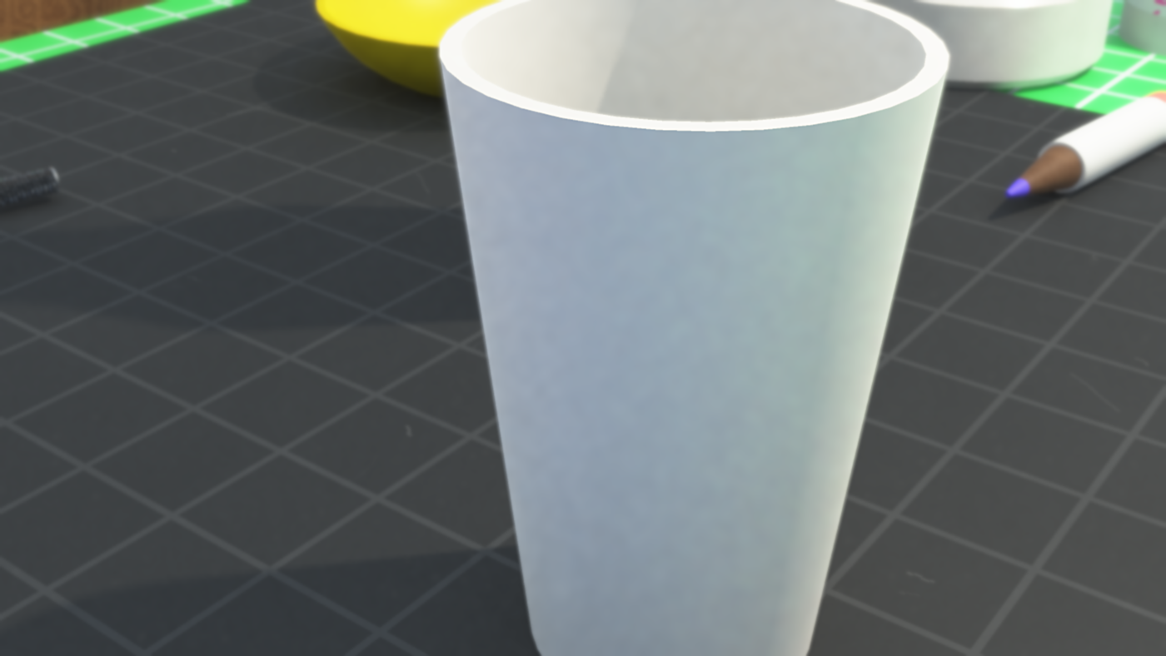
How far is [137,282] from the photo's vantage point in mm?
359

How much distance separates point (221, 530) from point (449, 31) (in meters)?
0.118

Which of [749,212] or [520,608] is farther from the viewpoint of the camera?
[520,608]

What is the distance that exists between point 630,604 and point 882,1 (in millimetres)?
339

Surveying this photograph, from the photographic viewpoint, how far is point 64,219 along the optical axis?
39.5 cm

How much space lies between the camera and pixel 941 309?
0.345m

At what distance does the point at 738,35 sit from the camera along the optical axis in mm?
223

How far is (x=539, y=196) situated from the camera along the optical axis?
0.175m

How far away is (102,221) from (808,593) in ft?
0.844

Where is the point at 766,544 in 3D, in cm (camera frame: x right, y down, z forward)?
(2.7, 3.2, 20.3)

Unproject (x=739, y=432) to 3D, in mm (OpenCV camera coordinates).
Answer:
(21, 14, 188)

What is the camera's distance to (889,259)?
0.617 feet

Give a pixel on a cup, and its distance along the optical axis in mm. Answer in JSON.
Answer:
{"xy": [685, 295], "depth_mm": 175}

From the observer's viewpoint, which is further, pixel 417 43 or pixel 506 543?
pixel 417 43

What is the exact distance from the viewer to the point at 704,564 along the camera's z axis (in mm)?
202

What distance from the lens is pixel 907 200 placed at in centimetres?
18.5

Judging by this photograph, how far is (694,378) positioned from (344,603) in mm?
96

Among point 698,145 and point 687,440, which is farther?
point 687,440
